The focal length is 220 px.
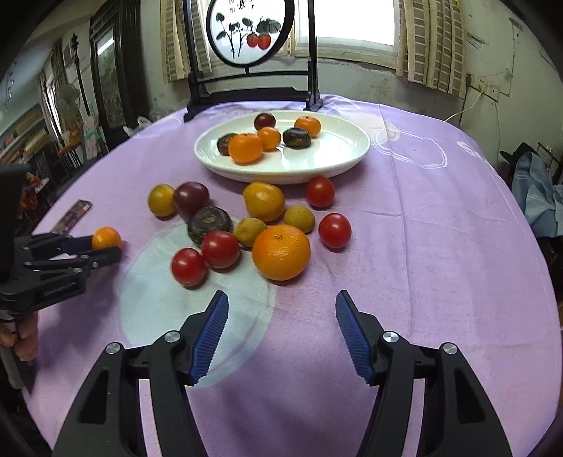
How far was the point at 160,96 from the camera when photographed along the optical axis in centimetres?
116.1

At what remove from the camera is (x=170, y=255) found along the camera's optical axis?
19.1 centimetres

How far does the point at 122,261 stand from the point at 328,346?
21.6 centimetres

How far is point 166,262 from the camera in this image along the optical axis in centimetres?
18.5

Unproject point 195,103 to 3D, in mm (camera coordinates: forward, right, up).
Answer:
(511, -256, 402)

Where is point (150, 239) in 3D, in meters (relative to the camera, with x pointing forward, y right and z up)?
(0.207, -0.145, 0.000)

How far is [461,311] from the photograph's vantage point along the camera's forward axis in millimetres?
129

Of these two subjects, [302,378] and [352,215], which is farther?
[352,215]

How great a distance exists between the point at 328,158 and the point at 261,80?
103.8 cm

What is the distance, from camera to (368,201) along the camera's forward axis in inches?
8.96

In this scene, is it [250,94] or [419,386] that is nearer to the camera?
[419,386]

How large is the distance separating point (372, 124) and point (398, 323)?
392 mm

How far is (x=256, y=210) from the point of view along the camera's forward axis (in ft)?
0.654

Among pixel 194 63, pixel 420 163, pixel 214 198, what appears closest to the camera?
pixel 214 198

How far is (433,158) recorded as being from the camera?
28.6cm

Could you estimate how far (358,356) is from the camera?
77 mm

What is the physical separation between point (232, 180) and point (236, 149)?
0.137 ft
